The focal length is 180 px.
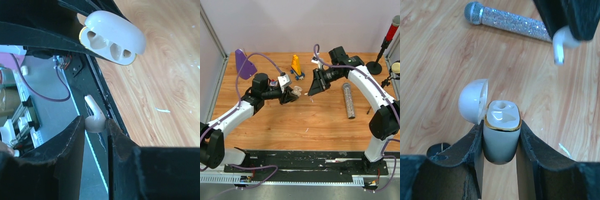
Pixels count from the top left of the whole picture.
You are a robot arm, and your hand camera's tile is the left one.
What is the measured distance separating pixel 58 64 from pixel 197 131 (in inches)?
19.24

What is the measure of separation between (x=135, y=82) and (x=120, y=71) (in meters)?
0.053

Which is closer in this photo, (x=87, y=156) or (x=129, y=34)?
(x=129, y=34)

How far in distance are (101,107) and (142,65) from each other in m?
0.174

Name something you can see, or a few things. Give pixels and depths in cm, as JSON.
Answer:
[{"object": "earbud", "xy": [94, 118], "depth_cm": 14.0}]

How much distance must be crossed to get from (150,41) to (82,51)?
0.239m

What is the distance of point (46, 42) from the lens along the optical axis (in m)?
0.161

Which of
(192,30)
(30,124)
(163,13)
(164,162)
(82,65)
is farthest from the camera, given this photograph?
(30,124)

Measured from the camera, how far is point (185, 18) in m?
0.307

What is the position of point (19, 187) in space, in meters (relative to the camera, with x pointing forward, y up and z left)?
(0.034, -0.017, 0.015)

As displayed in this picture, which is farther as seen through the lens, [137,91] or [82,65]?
[82,65]

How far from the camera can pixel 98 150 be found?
52.4 centimetres

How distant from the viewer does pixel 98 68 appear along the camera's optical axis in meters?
0.502

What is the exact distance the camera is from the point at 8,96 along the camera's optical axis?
3333 millimetres

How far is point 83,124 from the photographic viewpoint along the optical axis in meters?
0.129

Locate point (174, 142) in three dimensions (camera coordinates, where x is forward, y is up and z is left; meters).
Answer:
(0.350, -0.083, -0.146)

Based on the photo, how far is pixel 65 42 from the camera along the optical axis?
0.535 ft

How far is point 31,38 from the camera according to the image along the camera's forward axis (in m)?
0.153
